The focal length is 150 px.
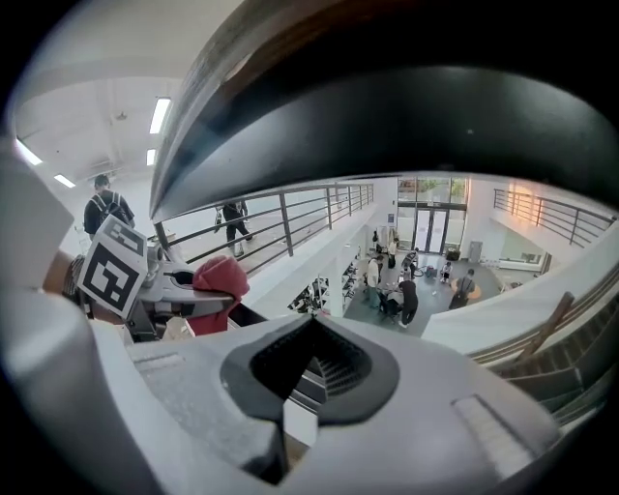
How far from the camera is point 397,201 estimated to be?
21.152 feet

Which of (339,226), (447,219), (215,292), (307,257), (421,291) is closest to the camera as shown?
(215,292)

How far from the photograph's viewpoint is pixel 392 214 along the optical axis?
21.705 feet

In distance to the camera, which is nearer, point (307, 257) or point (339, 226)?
point (307, 257)

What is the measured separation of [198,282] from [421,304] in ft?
18.046

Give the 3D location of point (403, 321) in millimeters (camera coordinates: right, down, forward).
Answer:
(2393, 2049, 3266)

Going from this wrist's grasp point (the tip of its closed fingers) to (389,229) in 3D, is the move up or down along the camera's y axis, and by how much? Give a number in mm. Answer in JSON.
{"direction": "up", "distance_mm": 804}

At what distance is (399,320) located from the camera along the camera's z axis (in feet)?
11.522

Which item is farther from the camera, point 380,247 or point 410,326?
point 380,247

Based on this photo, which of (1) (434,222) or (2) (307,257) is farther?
(1) (434,222)

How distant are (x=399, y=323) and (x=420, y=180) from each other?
244.80 inches

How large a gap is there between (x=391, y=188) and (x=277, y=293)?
23.151ft

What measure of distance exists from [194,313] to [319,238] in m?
2.362

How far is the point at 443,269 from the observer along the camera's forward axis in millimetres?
4657

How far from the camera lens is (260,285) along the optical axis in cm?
137.8

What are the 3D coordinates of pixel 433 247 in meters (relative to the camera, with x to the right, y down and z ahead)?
(6.213, 0.118, 6.323)

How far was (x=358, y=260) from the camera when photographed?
15.936 feet

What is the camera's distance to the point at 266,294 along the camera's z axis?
1257 millimetres

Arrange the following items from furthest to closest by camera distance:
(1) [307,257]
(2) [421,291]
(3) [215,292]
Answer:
(2) [421,291] > (1) [307,257] > (3) [215,292]

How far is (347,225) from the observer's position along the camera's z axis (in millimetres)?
3097

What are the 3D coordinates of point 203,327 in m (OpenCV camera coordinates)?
(-0.163, 0.122, 0.168)

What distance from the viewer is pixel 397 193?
6197 mm

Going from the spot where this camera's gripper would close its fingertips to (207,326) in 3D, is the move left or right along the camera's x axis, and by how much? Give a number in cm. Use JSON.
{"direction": "left", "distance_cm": 15.2}

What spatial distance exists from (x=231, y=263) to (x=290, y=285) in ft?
4.854

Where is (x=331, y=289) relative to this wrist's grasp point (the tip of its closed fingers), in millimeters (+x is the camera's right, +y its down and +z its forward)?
(412, 996, 3200)

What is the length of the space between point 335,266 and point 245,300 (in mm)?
2112

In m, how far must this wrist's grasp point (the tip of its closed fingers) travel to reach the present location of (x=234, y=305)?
0.158
